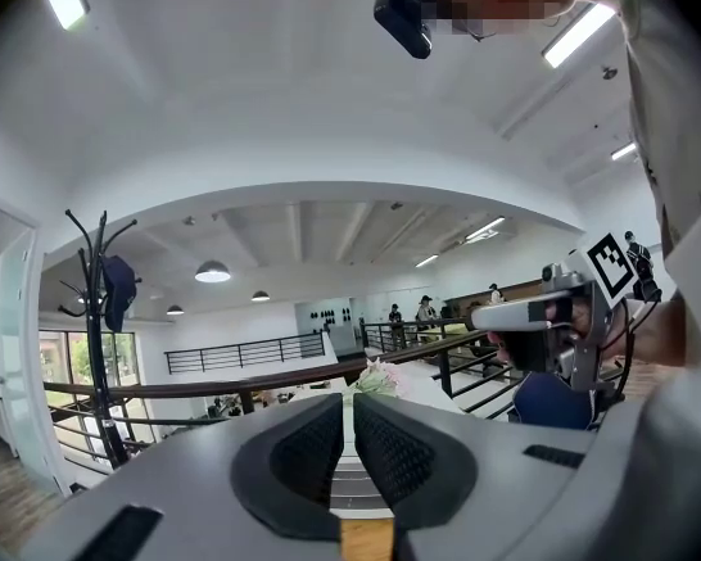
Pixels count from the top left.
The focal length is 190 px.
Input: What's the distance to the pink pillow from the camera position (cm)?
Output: I'd need a view that shows the pink pillow, and this one doesn't.
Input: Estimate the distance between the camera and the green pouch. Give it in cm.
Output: I can't spot any green pouch.
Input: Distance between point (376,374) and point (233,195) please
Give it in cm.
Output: My estimate is 132 cm.
